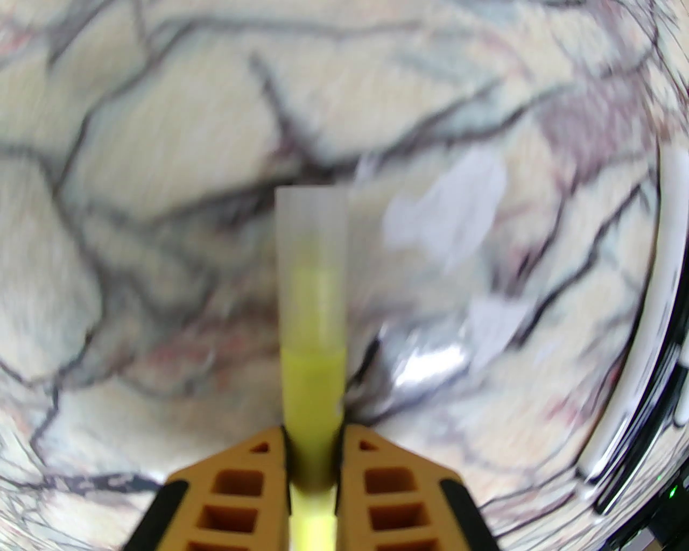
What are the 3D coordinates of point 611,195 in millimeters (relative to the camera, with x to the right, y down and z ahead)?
(97, -22, 82)

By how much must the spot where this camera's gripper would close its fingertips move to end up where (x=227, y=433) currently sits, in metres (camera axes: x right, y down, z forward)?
(-0.020, 0.003, 0.003)

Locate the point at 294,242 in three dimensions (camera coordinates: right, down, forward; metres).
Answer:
(-0.004, -0.005, 0.074)

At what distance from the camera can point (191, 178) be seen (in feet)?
0.26

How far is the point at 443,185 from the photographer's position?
8.1 cm

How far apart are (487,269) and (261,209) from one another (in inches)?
2.33

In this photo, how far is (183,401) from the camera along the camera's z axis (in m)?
0.09

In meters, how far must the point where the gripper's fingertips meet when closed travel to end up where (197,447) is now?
0.03

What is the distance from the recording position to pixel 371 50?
0.07 m

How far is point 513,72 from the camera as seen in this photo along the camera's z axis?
0.07 meters

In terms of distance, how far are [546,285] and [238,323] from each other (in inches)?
3.42

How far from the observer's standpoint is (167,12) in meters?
0.07

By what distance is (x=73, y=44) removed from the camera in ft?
0.23

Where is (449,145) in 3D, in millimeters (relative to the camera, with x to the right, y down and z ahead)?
(33, -29, 79)

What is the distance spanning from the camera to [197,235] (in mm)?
82

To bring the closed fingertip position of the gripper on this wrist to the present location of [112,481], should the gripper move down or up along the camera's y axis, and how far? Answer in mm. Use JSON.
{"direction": "down", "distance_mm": 37}

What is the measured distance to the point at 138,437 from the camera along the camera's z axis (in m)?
0.10

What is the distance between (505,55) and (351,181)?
0.06 meters

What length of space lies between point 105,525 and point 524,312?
7.56 inches

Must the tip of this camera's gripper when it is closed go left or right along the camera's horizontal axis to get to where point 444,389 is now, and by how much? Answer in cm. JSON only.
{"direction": "right", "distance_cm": 4.3}

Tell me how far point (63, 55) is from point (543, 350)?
0.17 meters

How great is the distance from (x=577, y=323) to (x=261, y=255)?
0.332ft
